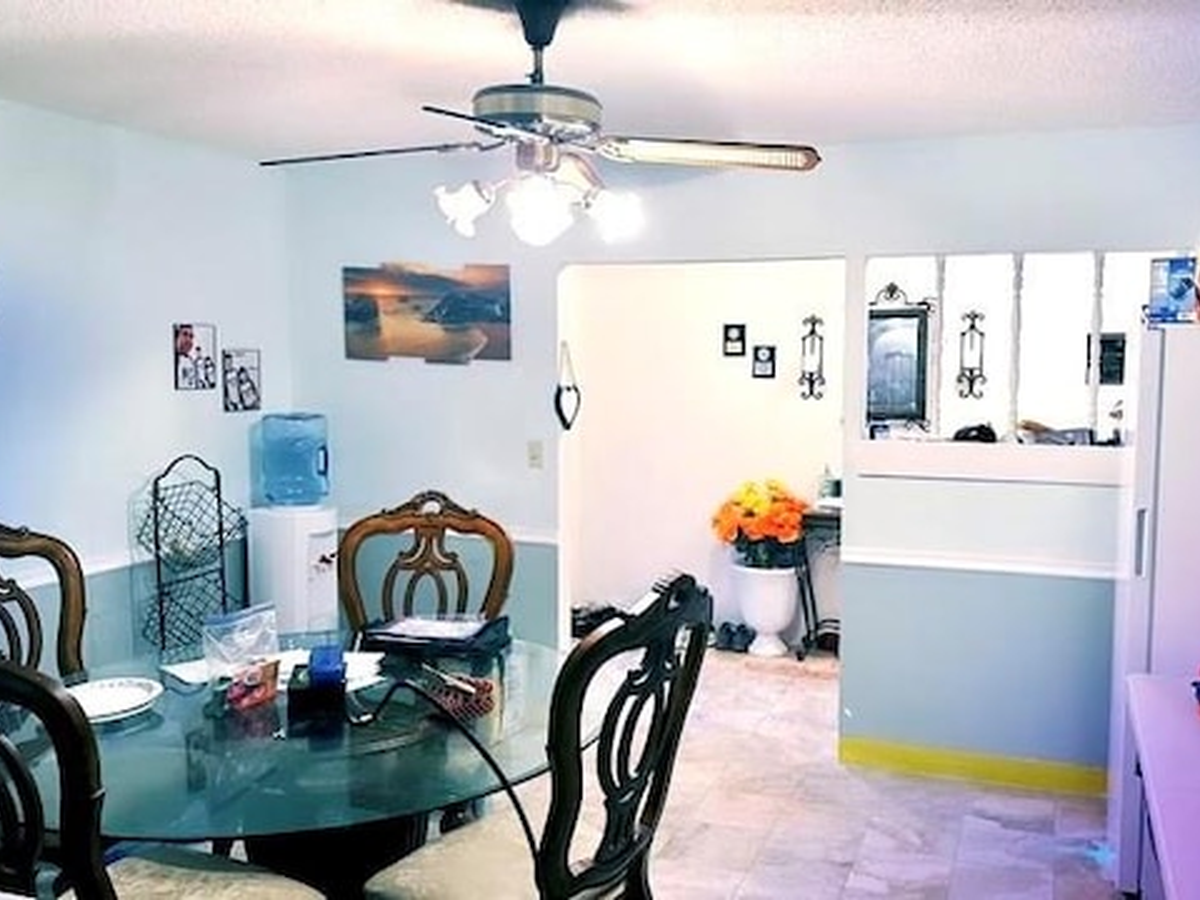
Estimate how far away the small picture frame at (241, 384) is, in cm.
433.2
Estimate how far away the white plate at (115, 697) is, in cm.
239.6
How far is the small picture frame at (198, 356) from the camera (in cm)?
409.8
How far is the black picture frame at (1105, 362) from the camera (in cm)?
408.4
